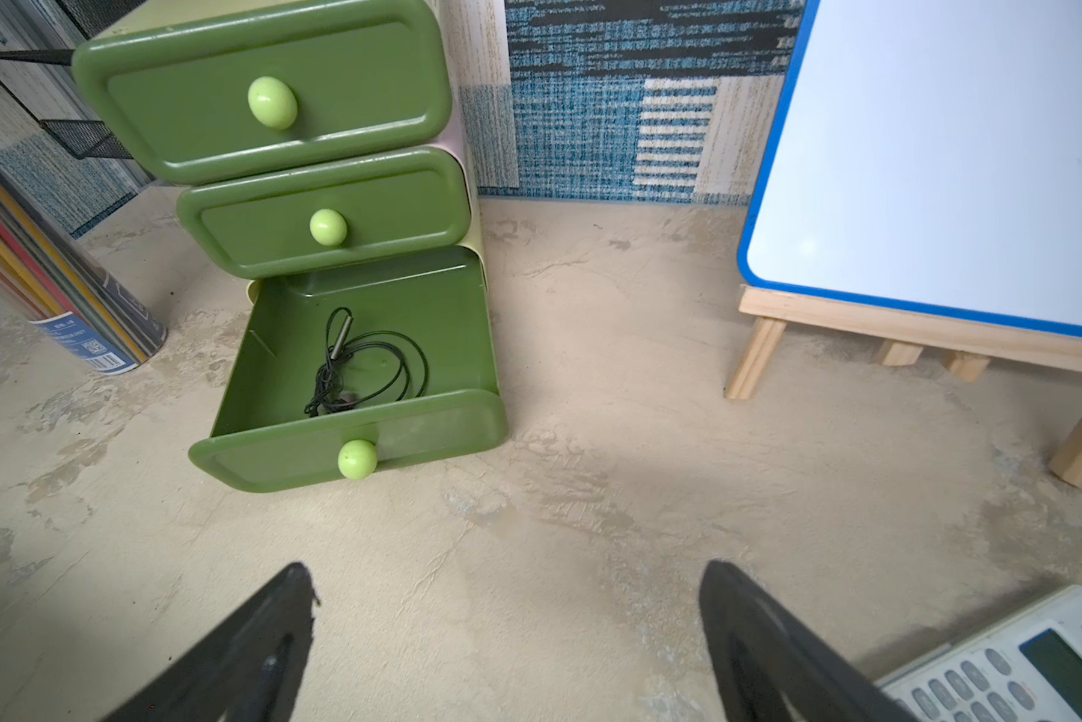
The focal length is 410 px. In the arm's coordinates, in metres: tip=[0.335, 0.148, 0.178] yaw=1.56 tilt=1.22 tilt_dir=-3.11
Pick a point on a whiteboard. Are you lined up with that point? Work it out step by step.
Whiteboard: pixel (922, 197)
Going straight down, the gripper lands at: (544, 687)
Error right in the image ≈ 0.210 m
Error up in the image ≈ 0.173 m
Image right, in the arm's axes = (cos(yaw), sin(yaw)) = (cos(1.56), sin(1.56)) = (0.011, 1.000)
Image up, in the arm's axes = (-sin(yaw), cos(yaw)) = (-1.000, 0.011)
Move = error right * image right + error up * image up = 0.210 * (0.011, 1.000) + 0.173 * (-1.000, 0.011) = (-0.171, 0.212) m
Goal = tip + move = (0.335, 0.148) + (-0.171, 0.212) = (0.164, 0.360) m
Length of the move = sqrt((-0.171)^2 + 0.212^2) = 0.272 m
Lined up (within 0.02 m)? 0.272 >= 0.02, so no
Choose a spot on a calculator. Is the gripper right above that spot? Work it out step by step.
Calculator: pixel (962, 690)
Going straight down, the gripper lands at: (544, 687)
Error right in the image ≈ 0.190 m
Error up in the image ≈ -0.003 m
Image right, in the arm's axes = (cos(yaw), sin(yaw)) = (cos(1.56), sin(1.56)) = (0.011, 1.000)
Image up, in the arm's axes = (-sin(yaw), cos(yaw)) = (-1.000, 0.011)
Move = error right * image right + error up * image up = 0.190 * (0.011, 1.000) + (-0.003) * (-1.000, 0.011) = (0.005, 0.190) m
Goal = tip + move = (0.335, 0.148) + (0.005, 0.190) = (0.340, 0.338) m
Length of the move = sqrt(0.005^2 + 0.190^2) = 0.190 m
Lined up (within 0.02 m)? 0.190 >= 0.02, so no
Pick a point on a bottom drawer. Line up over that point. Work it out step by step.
Bottom drawer: pixel (269, 449)
Going straight down, the gripper lands at: (544, 687)
Error right in the image ≈ -0.168 m
Error up in the image ≈ 0.108 m
Image right, in the arm's axes = (cos(yaw), sin(yaw)) = (cos(1.56), sin(1.56)) = (0.011, 1.000)
Image up, in the arm's axes = (-sin(yaw), cos(yaw)) = (-1.000, 0.011)
Move = error right * image right + error up * image up = -0.168 * (0.011, 1.000) + 0.108 * (-1.000, 0.011) = (-0.110, -0.167) m
Goal = tip + move = (0.335, 0.148) + (-0.110, -0.167) = (0.225, -0.019) m
Length of the move = sqrt((-0.110)^2 + (-0.167)^2) = 0.200 m
Lined up already (within 0.02 m)? 0.200 >= 0.02, so no
